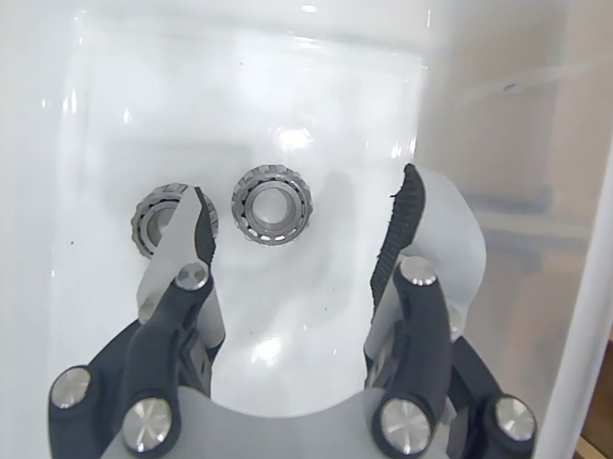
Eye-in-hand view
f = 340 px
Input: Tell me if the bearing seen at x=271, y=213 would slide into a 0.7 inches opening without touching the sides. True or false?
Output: false
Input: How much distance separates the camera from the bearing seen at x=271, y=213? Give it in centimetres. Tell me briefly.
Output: Along the camera's viewing axis, the bearing seen at x=271, y=213 is 16.1 centimetres out.
